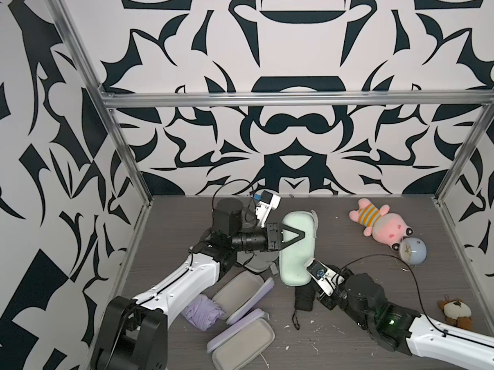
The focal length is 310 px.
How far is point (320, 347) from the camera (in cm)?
86.7
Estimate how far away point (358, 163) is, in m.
1.173
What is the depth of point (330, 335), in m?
0.888
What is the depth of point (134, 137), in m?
1.067
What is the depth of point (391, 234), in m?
1.040
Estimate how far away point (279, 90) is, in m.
0.947
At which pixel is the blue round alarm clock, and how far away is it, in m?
(413, 251), 0.973 m
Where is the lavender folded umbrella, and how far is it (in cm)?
(201, 309), 87.0 cm
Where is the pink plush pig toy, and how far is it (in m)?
(377, 222), 1.070 m
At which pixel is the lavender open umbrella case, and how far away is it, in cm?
(237, 345), 85.3 cm
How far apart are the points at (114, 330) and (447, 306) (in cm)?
87.0
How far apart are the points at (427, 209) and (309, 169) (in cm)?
50.4
